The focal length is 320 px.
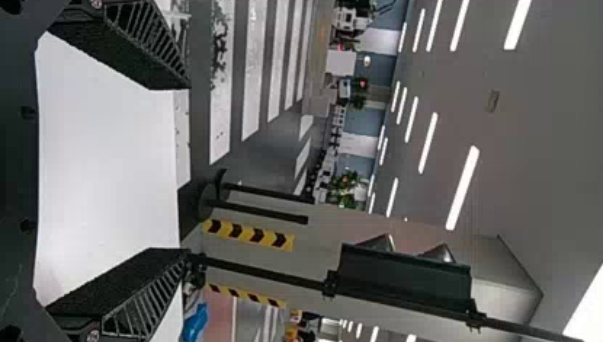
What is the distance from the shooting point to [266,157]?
4.46 meters

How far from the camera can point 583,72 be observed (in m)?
2.27

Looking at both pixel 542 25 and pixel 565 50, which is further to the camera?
pixel 542 25

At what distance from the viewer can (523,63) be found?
3.12 m

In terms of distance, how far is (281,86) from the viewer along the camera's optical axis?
4513 millimetres

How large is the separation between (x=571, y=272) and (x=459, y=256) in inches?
28.77

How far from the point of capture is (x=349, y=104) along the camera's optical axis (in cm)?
1456.4

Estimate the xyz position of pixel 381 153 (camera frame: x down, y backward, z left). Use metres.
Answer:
(-0.728, -13.065, -3.314)

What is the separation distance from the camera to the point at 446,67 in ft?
19.30

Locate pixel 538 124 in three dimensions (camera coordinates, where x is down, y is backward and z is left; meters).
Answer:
(-0.405, -2.701, -2.056)

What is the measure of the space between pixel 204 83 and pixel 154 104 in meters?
1.86

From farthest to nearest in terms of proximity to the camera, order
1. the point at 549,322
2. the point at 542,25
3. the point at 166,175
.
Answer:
the point at 542,25 → the point at 549,322 → the point at 166,175

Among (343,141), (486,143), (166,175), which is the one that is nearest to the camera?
(166,175)

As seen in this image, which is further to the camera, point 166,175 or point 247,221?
point 247,221

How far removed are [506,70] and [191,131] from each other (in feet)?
11.26

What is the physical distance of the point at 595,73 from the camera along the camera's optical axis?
2.16 m

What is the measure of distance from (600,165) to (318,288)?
1.95 metres

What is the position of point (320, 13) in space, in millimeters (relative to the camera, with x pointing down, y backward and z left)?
(-3211, -6383, -386)

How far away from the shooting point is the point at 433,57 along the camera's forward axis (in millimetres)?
7116

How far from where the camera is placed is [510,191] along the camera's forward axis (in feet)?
9.74

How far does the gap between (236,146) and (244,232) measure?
3.142 ft

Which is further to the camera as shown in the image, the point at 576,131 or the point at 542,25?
the point at 542,25

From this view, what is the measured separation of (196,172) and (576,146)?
9.112 feet
